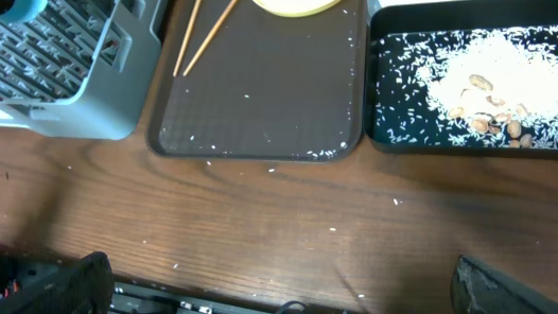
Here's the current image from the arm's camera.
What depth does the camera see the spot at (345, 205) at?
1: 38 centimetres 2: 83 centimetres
1
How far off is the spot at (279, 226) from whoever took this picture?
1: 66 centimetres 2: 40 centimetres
2
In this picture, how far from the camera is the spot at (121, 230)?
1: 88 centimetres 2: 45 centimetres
2
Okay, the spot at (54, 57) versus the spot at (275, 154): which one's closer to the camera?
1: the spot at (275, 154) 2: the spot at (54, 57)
1
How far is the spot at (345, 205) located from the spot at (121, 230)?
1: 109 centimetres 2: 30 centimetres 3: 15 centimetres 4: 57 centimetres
2
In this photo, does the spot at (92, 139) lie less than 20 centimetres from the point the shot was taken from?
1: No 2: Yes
1
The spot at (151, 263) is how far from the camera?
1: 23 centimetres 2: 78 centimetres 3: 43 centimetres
3
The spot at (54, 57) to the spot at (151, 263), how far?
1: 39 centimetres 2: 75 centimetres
1
